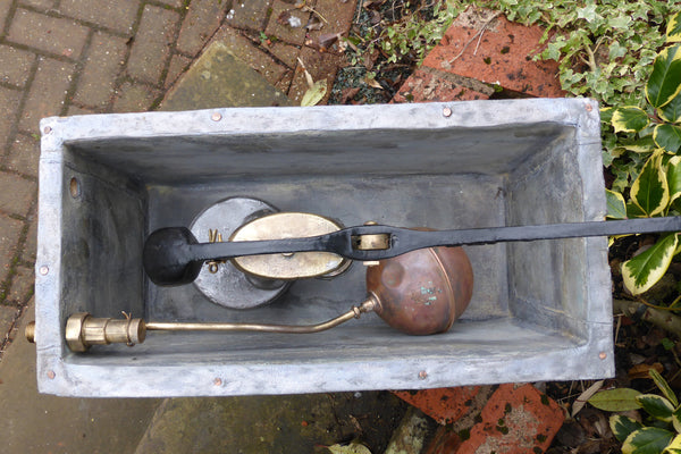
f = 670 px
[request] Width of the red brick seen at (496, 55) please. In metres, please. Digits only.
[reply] 0.100
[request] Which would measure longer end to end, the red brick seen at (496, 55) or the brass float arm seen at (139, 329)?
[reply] brass float arm
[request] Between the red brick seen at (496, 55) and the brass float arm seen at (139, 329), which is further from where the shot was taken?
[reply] red brick
